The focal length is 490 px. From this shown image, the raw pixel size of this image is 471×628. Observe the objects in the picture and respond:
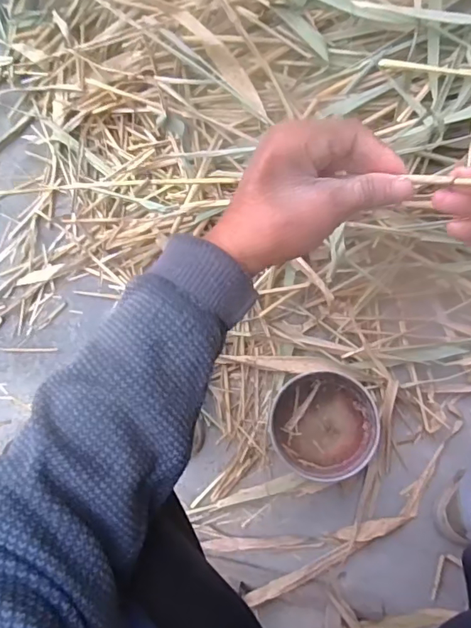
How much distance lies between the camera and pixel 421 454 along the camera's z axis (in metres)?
0.779

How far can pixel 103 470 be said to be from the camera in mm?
276

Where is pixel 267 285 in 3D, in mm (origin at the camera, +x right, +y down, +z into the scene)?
(52, -47, 797)

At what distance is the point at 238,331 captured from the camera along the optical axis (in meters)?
0.812

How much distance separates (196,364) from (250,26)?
560mm

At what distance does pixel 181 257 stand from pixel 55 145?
2.269 feet

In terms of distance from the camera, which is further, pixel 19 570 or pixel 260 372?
pixel 260 372

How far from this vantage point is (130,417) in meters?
0.288

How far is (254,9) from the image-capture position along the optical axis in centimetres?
65.9

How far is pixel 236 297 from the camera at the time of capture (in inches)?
12.21

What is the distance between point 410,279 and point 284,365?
24.2 centimetres

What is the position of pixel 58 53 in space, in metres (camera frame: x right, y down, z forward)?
(-0.314, -0.461, 0.866)

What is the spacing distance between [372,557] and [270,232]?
67.3 centimetres

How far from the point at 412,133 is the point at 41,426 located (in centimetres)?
58.2

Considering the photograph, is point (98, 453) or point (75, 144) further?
point (75, 144)

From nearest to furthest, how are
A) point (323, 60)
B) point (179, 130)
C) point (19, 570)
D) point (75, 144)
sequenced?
point (19, 570) < point (323, 60) < point (179, 130) < point (75, 144)

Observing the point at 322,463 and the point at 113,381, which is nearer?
the point at 113,381

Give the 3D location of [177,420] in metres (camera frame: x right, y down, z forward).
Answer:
(-0.035, 0.064, 0.294)

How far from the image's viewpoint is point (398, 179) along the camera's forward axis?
30.6 centimetres

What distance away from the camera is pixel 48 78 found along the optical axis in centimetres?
87.7

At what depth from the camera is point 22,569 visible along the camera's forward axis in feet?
0.804

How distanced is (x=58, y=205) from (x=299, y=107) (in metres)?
0.472

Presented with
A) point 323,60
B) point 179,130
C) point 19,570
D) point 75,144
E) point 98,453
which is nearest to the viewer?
point 19,570
